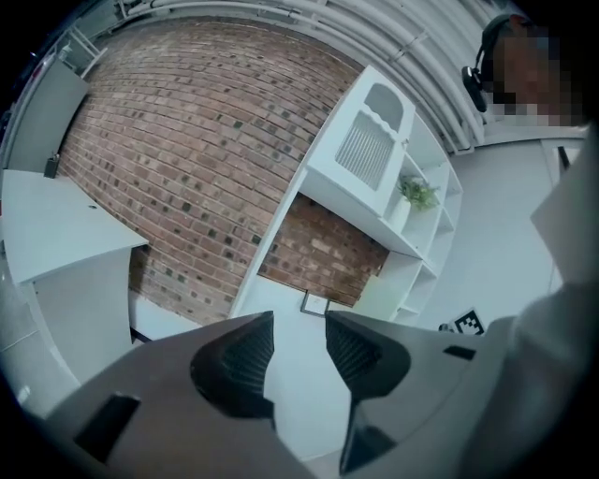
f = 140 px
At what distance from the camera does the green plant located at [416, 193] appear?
Depth: 51 cm.
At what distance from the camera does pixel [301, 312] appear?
Depth: 66 cm.
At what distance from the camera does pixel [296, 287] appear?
Depth: 78 cm.
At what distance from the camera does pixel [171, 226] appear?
Depth: 57 cm.
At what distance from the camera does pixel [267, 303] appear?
Depth: 64 cm.
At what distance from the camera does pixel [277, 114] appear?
Depth: 60 cm.
